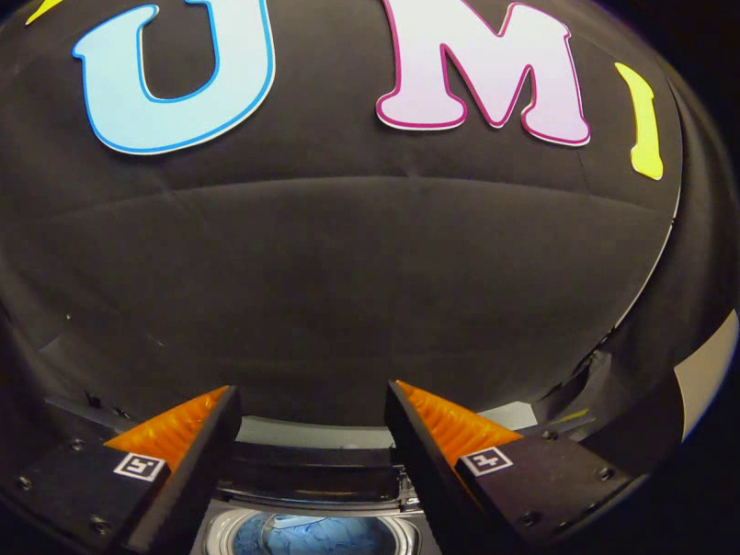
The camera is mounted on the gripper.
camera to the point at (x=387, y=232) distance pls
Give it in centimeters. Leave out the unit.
40
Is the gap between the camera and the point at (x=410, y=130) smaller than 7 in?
No
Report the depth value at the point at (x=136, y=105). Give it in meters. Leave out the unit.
0.23
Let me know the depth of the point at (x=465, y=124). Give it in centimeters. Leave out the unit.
32
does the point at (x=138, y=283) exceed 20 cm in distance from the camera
Yes
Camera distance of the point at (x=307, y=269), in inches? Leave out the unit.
17
